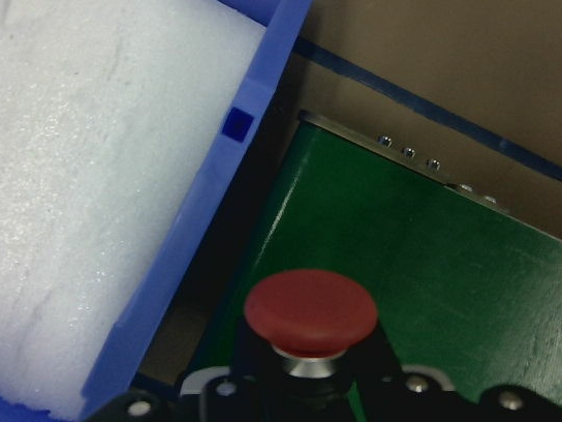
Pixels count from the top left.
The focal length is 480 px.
For a 0.69 inches opening, is the red button narrow enough?
[A] Yes
[B] No
B
Give me the depth of the red button.
[A] 3 inches
[B] 6 inches
B
